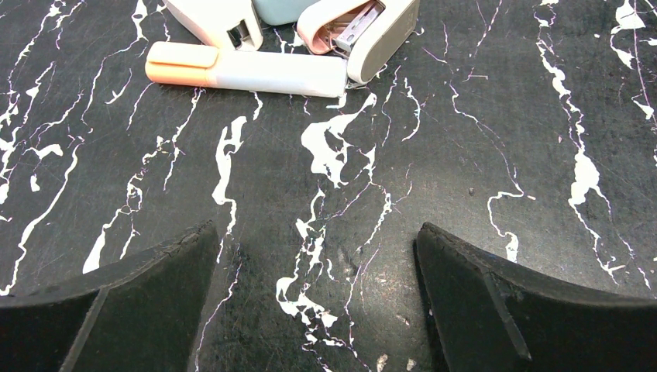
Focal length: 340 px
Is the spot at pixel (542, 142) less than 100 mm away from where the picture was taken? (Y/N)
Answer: N
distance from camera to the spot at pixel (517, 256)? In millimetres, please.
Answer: Maybe 148 mm.
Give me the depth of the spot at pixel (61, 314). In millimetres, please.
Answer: Depth: 57 mm.
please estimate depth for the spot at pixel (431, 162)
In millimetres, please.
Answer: 168 mm.
